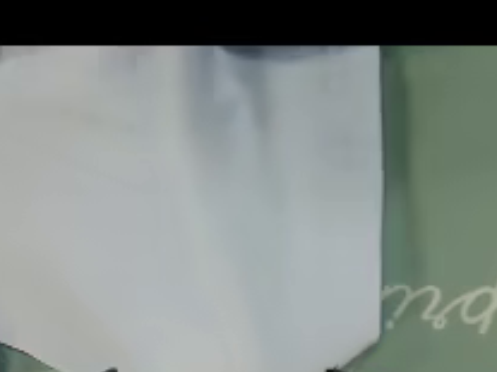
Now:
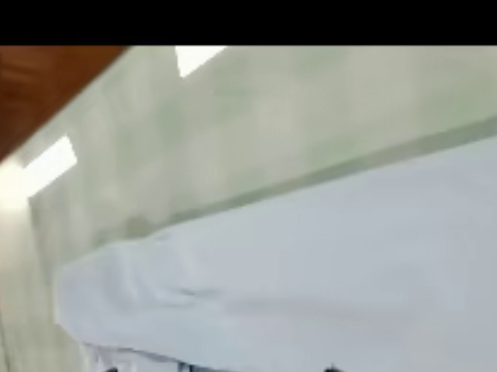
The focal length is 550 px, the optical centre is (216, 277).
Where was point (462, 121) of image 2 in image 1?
out of view
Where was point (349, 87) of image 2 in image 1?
out of view
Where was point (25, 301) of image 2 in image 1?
out of view
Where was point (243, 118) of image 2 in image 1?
out of view
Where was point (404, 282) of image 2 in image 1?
out of view
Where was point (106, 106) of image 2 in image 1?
out of view
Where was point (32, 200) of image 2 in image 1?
out of view
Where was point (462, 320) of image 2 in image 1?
out of view
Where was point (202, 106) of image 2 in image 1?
out of view
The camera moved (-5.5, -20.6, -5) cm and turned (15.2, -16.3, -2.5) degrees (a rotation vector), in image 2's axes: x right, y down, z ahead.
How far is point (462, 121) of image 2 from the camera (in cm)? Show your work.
Match in image 1: out of view, so can't triangulate
Depth by eye ≈ 26.5 cm
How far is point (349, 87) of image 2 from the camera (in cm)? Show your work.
Match in image 1: out of view, so can't triangulate
Depth by eye ≈ 31.2 cm
